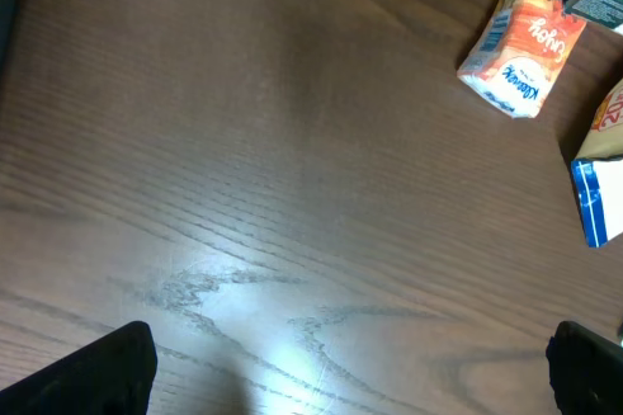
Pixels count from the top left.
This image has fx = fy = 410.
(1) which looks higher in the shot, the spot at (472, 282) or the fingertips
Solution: The spot at (472, 282) is higher in the shot.
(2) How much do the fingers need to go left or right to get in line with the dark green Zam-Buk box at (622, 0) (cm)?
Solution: 16.0 cm to the right, approximately.
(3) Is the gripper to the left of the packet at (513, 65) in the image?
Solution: Yes.
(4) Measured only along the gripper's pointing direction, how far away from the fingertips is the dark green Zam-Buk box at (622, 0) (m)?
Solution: Something like 0.194 m.
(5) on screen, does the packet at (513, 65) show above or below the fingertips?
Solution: The packet at (513, 65) appears above the fingertips in the image.
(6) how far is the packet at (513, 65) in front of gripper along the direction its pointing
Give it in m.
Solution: Around 0.184 m to go.
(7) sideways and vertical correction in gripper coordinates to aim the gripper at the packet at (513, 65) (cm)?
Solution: Go 9.8 cm to the right and 3.7 cm up.
